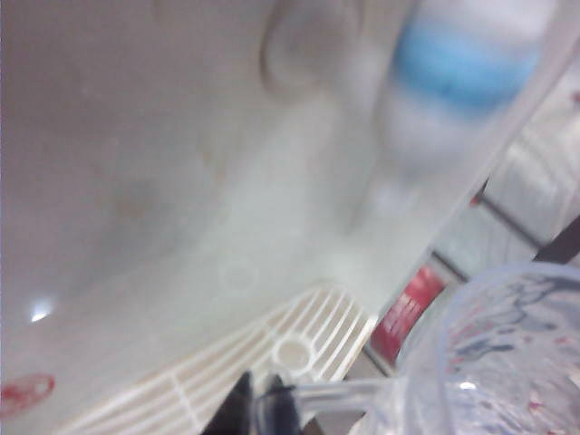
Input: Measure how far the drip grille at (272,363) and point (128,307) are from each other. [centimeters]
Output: 10.2 centimeters
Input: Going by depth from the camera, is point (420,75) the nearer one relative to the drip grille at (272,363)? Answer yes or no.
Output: Yes
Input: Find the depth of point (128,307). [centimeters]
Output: 14.6 centimeters
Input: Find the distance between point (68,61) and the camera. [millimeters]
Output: 76 millimeters
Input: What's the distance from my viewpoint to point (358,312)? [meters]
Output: 0.253 meters
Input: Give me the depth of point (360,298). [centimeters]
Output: 25.1 centimeters
